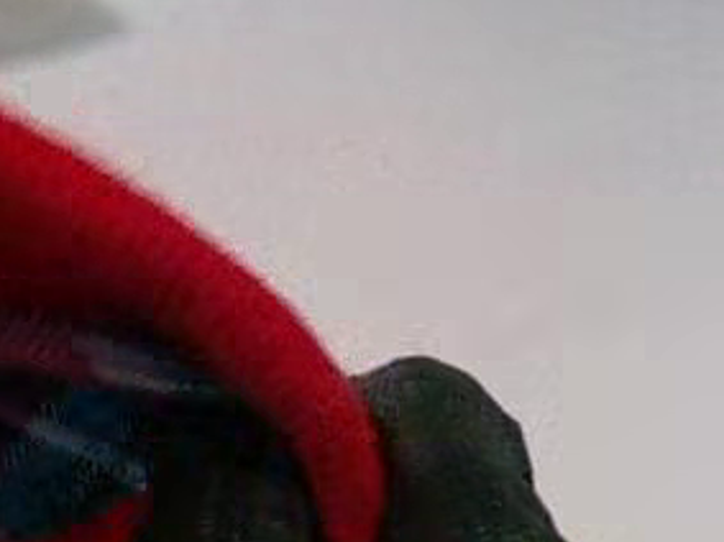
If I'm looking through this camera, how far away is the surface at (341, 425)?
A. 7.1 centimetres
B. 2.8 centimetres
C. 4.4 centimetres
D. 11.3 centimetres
A
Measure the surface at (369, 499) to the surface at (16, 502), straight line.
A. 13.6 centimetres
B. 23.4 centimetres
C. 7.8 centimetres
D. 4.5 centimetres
D
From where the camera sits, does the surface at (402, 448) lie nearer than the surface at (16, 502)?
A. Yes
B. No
A
